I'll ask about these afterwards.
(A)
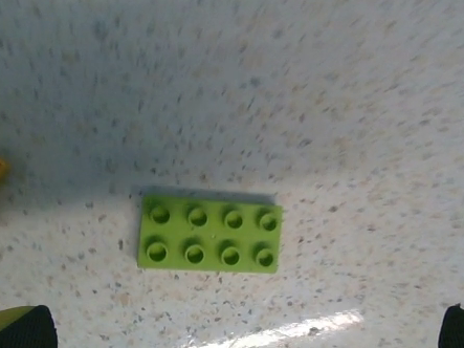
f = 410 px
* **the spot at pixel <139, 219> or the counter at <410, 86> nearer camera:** The spot at pixel <139, 219>.
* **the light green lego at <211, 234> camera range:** 18 centimetres.
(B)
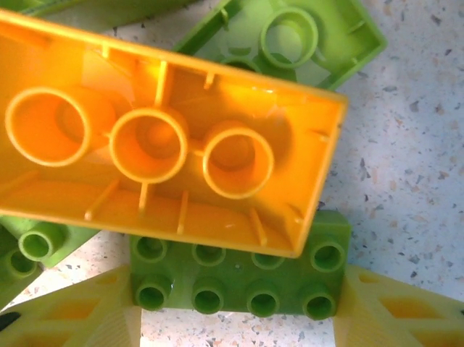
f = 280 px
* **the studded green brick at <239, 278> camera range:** 8 centimetres.
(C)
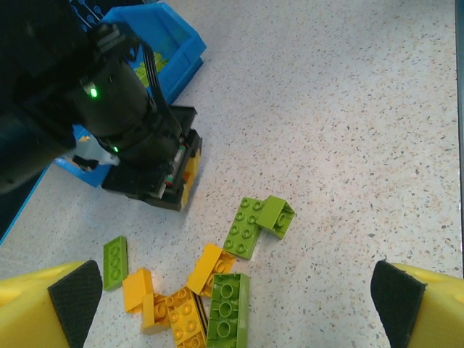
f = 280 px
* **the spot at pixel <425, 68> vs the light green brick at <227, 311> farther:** The spot at pixel <425, 68>.
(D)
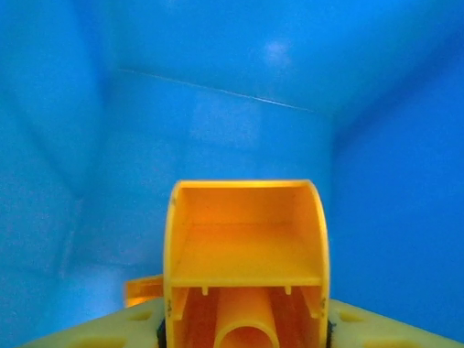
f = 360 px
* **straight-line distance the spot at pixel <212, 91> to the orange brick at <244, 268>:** 14 centimetres.
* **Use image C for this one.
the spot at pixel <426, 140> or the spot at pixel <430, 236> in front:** The spot at pixel <430, 236>.
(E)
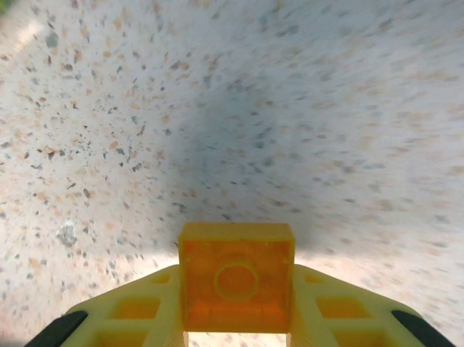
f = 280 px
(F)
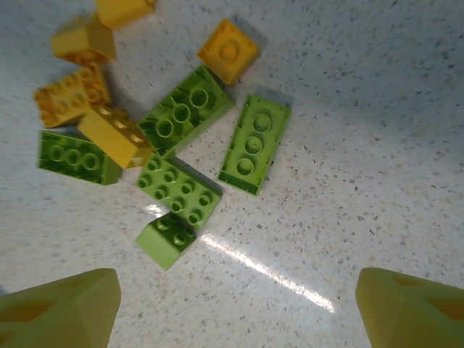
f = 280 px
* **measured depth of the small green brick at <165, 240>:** 20 centimetres.
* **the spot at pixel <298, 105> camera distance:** 20 centimetres.
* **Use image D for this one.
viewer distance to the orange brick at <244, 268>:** 7 centimetres.
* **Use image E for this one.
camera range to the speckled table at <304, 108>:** 10 centimetres.
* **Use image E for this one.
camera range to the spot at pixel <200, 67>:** 10 centimetres.
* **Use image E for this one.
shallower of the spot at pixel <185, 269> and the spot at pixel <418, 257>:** The spot at pixel <185, 269>.
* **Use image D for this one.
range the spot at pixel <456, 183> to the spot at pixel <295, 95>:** 11 centimetres.
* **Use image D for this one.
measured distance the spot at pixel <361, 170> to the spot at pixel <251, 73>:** 7 centimetres.
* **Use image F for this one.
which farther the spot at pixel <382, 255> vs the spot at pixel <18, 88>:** The spot at pixel <18, 88>.
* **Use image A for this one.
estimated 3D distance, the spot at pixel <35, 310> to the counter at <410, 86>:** 20 centimetres.
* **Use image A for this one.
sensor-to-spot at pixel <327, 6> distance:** 20 centimetres.
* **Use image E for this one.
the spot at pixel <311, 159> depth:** 10 centimetres.
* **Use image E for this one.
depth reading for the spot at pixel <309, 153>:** 10 centimetres.
